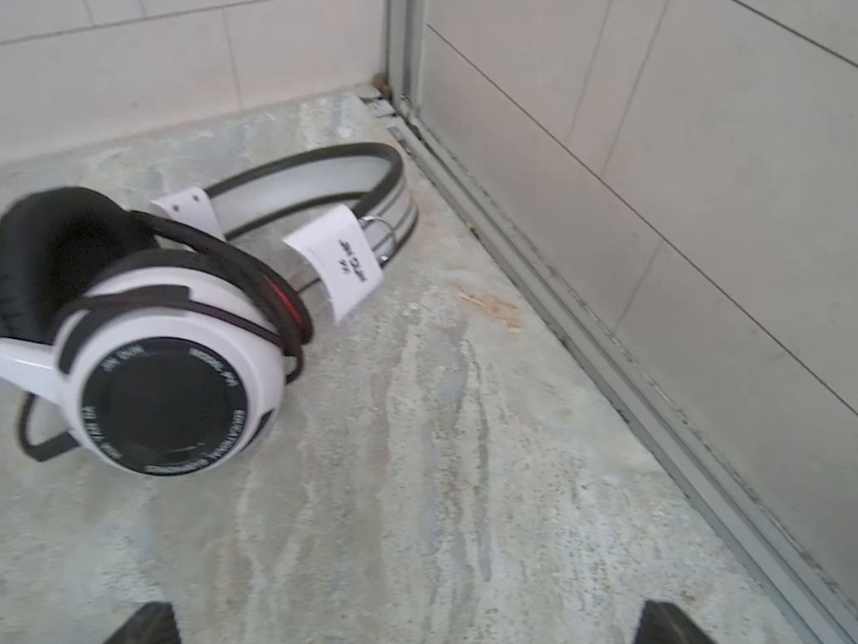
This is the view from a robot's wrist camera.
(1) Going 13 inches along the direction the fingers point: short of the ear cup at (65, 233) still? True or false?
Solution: false
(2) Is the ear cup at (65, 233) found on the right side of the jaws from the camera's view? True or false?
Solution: false
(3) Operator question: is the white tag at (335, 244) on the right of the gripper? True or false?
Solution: false
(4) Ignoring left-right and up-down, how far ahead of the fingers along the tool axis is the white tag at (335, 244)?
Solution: roughly 7.3 inches
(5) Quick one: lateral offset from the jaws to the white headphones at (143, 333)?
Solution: 4.0 inches left
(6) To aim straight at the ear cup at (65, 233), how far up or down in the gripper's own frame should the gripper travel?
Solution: 0.2 inches up
